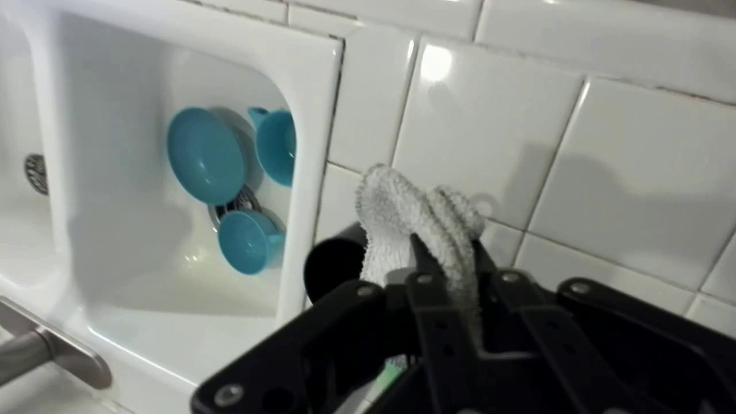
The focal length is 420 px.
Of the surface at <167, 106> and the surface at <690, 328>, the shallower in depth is the surface at <690, 328>.
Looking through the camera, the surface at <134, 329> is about 0.634m away.
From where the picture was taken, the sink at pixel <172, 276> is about 0.748m away.
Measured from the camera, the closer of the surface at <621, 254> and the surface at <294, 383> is the surface at <294, 383>.
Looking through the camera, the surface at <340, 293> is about 0.119m away.
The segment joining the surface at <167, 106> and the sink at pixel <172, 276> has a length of 0.295m.
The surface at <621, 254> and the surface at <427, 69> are 0.185m apart.
